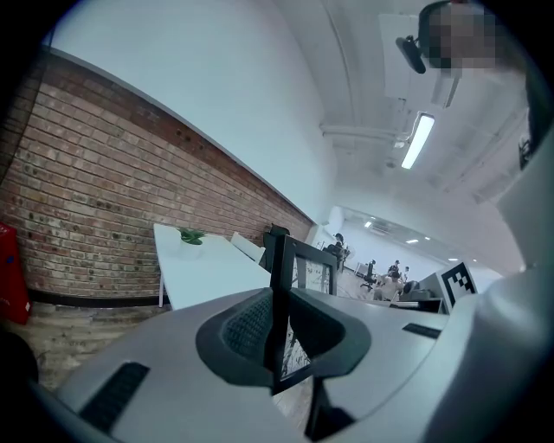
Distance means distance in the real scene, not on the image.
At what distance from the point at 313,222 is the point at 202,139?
2.767 m

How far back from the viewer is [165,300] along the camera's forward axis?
34.85 inches

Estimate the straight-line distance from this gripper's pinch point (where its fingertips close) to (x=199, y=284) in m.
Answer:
0.492

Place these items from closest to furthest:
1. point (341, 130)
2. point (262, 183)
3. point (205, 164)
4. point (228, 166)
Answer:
point (205, 164) → point (228, 166) → point (262, 183) → point (341, 130)

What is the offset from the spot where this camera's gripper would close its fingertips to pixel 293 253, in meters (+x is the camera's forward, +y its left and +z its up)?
(0.008, -0.006, 0.026)

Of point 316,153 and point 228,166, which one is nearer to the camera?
point 228,166

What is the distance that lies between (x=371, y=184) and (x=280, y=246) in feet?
12.086

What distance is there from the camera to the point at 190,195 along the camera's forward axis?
2.901ft

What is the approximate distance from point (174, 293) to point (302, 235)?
9.417 feet

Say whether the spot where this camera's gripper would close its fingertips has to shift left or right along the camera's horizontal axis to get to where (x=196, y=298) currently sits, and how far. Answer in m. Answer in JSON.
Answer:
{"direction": "left", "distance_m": 0.279}

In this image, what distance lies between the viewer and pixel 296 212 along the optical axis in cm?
238.4

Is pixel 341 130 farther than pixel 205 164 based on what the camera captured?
Yes

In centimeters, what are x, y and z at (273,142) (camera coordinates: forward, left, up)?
(118.8, 5.2, 80.9)

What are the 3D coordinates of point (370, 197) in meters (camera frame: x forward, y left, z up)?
(2.771, -2.247, 0.618)

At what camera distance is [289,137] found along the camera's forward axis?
135.0 centimetres

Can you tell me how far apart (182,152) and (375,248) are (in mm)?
6755

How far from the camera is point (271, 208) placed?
5.756 ft

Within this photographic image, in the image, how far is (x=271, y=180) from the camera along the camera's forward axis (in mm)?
1372

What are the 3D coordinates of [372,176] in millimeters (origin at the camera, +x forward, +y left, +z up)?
(2804, -2388, 1173)

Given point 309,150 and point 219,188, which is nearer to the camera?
point 219,188

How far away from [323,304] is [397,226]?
12.129 ft

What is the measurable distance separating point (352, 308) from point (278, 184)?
1.503 m

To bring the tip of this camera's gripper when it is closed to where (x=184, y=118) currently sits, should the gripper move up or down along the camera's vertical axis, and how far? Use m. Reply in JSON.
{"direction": "up", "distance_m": 0.677}

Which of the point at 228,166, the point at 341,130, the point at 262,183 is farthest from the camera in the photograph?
the point at 341,130

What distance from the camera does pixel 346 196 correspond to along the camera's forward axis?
3.090 meters

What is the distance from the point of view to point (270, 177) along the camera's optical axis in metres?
1.345

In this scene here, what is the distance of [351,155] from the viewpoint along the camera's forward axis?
101.12 inches
